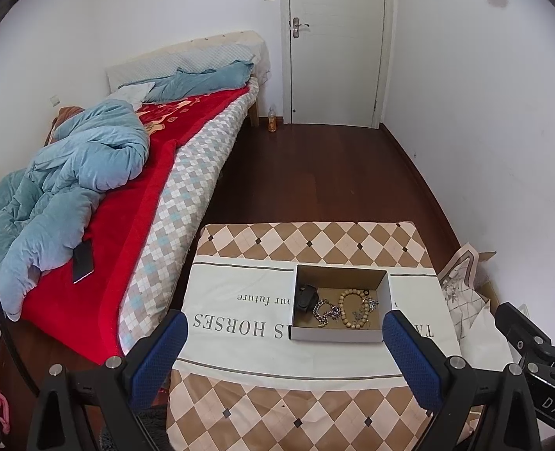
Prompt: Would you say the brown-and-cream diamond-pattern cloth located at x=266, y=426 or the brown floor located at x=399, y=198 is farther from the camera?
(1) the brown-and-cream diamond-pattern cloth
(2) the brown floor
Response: 2

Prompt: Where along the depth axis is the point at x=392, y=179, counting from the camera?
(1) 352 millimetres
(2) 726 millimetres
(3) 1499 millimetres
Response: 3

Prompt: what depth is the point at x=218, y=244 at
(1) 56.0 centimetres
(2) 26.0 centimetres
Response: 1

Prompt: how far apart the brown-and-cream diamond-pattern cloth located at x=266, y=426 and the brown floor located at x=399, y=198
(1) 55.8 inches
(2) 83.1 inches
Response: 1

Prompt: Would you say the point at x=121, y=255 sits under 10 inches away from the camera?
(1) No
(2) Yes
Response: 1

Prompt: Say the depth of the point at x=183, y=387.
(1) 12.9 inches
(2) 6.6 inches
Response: 1

